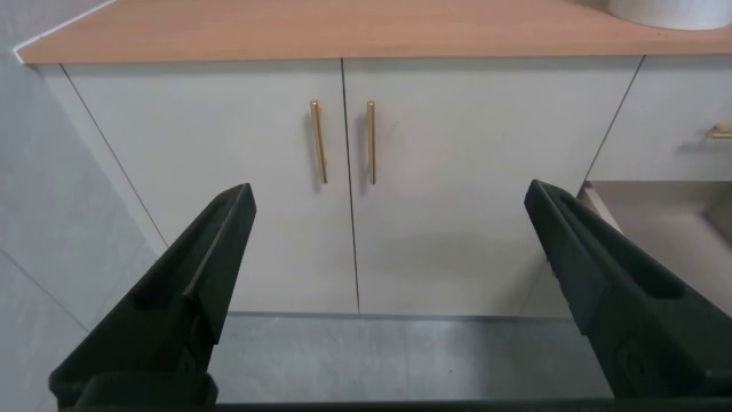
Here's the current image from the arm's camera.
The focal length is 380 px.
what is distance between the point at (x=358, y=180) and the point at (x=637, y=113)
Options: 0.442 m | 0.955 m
0.442 m
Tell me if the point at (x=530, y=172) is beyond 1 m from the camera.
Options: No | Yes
No
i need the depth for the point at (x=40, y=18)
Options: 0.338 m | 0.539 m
0.539 m
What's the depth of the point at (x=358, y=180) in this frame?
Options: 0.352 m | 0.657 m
0.657 m
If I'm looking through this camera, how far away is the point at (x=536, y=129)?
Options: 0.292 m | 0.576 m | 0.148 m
0.576 m
